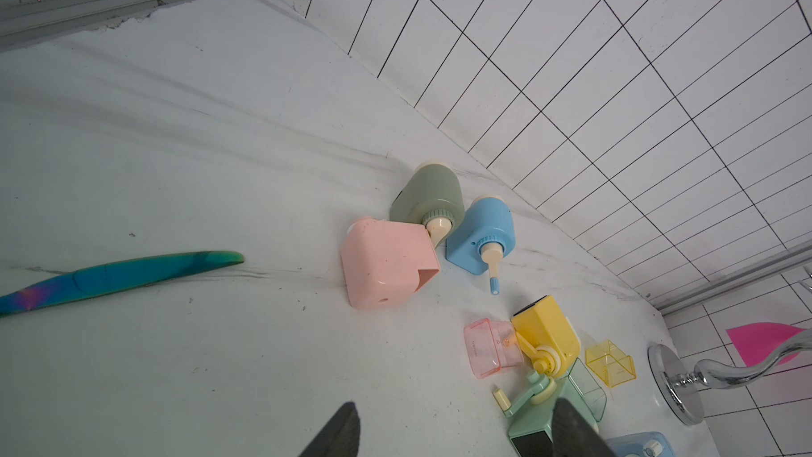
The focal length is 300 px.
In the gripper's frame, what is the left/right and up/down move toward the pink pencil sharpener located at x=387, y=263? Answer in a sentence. Move 0.046 meters left and 0.039 meters down.
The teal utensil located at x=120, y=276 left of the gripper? Yes
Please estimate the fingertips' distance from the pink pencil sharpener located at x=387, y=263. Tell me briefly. Around 0.165 meters, I'd say.
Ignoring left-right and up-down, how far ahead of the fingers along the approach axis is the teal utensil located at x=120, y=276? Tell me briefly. 0.088 meters in the pointing direction.
